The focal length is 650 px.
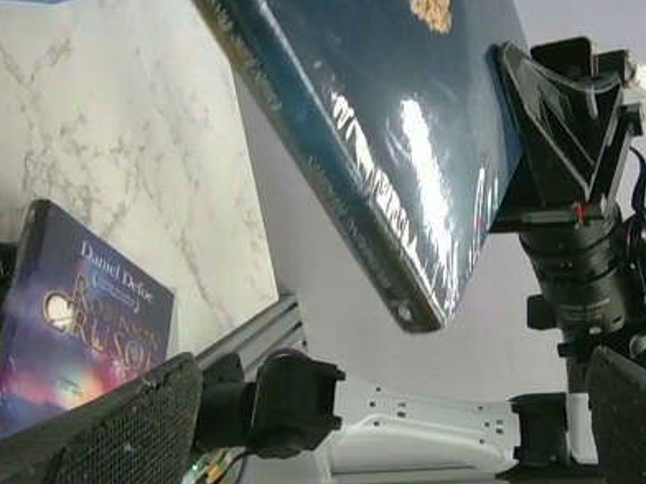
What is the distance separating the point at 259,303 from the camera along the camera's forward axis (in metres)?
0.828

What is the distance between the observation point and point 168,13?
72.4 cm

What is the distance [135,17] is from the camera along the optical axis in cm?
66.6

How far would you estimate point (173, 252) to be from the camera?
0.665 metres

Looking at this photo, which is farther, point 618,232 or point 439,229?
point 618,232

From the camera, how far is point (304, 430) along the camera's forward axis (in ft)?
1.856

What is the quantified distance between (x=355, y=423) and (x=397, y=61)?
0.436 meters

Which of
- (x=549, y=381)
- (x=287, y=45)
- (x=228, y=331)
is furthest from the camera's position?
(x=549, y=381)

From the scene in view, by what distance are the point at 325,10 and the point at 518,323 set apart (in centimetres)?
72.2

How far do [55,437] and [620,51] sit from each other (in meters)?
0.384

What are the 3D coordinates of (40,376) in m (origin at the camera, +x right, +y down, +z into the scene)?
(-0.169, 0.081, 0.404)

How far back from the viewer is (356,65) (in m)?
0.190

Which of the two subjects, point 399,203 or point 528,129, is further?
point 528,129

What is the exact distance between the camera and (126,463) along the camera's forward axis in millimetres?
110

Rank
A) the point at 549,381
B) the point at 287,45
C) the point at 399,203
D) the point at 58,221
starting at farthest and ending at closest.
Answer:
the point at 549,381 → the point at 58,221 → the point at 399,203 → the point at 287,45

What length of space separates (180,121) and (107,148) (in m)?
0.134

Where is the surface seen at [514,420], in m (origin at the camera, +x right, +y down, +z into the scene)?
(0.187, 0.175, 0.606)

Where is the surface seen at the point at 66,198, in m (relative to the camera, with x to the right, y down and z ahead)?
(-0.201, -0.034, 0.538)

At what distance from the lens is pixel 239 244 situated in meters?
0.802

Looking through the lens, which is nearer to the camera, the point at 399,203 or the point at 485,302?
the point at 399,203

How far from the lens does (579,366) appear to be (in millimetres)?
416

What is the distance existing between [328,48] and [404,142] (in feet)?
0.139

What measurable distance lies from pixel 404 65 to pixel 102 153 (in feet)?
1.420
